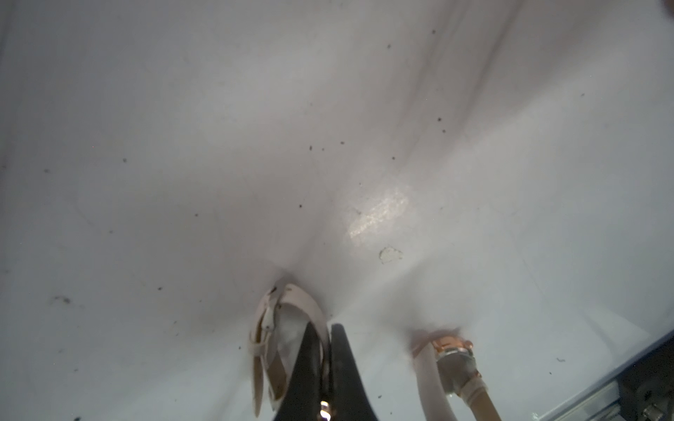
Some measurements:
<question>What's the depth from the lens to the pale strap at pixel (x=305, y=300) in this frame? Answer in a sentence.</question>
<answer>The camera is separated from the pale strap at pixel (x=305, y=300) by 9.5cm.</answer>
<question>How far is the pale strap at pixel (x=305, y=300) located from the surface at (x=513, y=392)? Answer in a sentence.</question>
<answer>The pale strap at pixel (x=305, y=300) and the surface at (x=513, y=392) are 15.5cm apart.</answer>
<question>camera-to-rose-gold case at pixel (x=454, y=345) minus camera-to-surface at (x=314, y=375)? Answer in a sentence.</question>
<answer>From the viewpoint, the rose-gold case at pixel (x=454, y=345) is farther than the surface at (x=314, y=375) by approximately 5.0cm.</answer>
